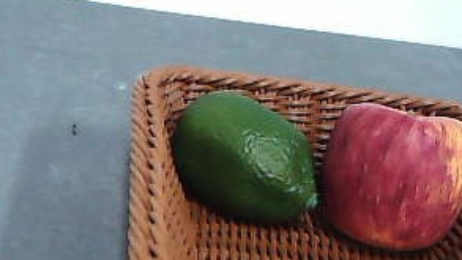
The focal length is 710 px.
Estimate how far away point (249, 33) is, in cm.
69.5
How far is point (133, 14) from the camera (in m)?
0.694
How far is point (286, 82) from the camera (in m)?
0.406
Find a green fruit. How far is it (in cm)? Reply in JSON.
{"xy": [243, 159], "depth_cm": 34.9}
